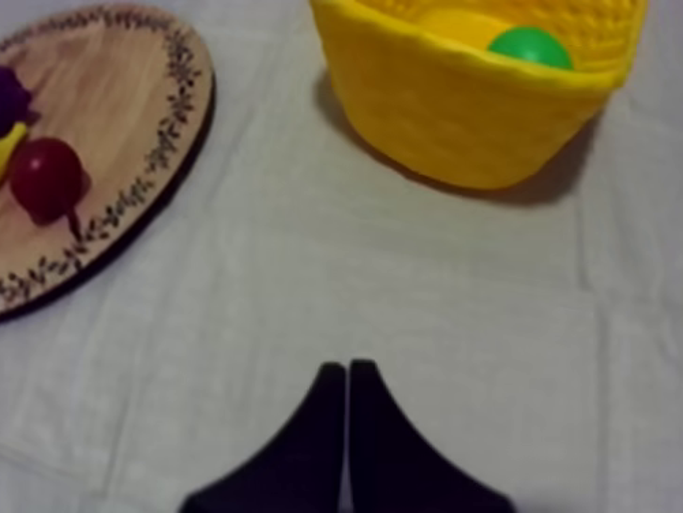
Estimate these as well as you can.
Query: Need depth of the spot at column 498, row 349 from the camera.
a: 10.1 inches
b: 6.7 inches
Result: a
Query: Need depth of the spot at column 19, row 348 from the camera.
a: 16.5 inches
b: 27.4 inches
c: 9.9 inches
Result: c
Query: Need depth of the spot at column 439, row 108 from the camera.
a: 5.0 inches
b: 19.2 inches
c: 9.8 inches
d: 37.6 inches
Result: c
